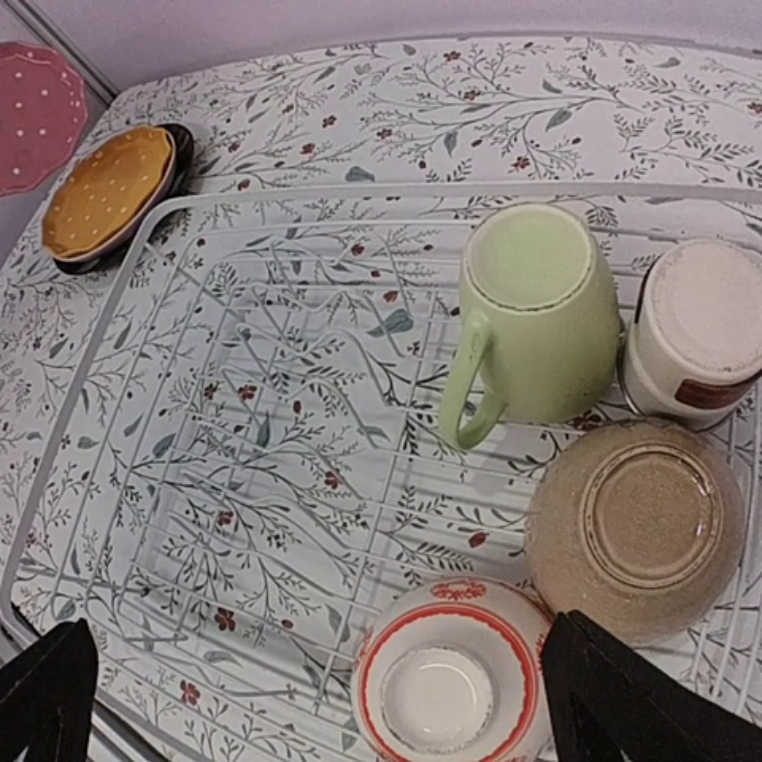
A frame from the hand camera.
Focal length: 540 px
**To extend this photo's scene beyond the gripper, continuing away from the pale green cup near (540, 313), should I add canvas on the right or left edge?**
left

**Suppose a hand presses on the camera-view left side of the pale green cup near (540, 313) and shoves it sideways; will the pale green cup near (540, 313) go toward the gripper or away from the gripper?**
away from the gripper

